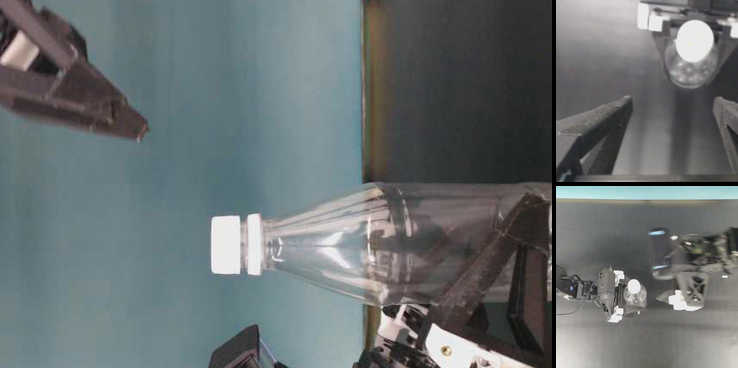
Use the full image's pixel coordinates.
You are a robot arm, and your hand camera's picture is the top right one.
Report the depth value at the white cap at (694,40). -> 22.9 cm
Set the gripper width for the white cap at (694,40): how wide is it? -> 3.5 cm
